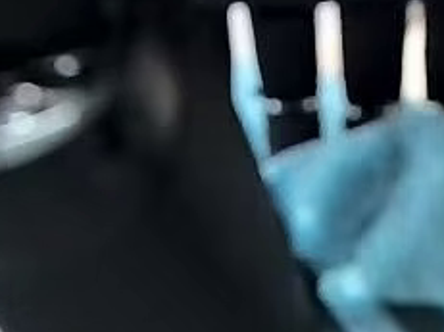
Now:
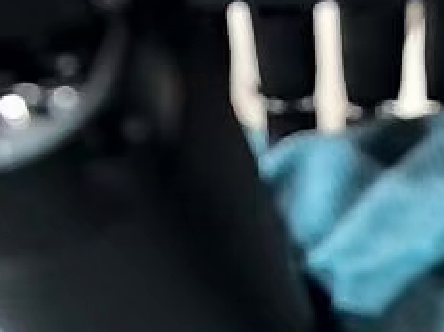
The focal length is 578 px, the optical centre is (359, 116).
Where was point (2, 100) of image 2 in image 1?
moved
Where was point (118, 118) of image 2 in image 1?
on the gripper
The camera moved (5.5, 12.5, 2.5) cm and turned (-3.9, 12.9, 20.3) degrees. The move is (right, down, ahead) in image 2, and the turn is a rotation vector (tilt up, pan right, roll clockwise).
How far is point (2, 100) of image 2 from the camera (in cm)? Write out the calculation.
In image 1: it moved, so can't triangulate
Depth by eye ~ 6.0 cm
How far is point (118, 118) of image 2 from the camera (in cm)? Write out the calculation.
In image 1: it moves with the camera, so can't triangulate
Depth by eye ~ 5.5 cm
